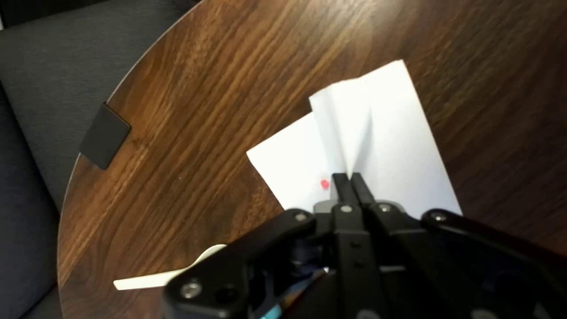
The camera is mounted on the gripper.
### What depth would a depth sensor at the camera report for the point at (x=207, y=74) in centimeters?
Roughly 21.7cm.

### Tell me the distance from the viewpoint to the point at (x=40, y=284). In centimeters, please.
Roughly 114.4cm.

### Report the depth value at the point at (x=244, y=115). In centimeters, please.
Roughly 22.1cm.

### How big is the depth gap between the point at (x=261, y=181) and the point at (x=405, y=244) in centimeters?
Roughly 13.9cm.

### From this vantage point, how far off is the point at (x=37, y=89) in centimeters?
Roughly 101.6cm.

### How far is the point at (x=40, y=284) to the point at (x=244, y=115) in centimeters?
Roughly 132.9cm.

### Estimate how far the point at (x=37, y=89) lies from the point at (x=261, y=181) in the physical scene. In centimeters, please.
Roughly 111.3cm.

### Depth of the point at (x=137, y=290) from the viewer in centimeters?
Roughly 30.3cm.

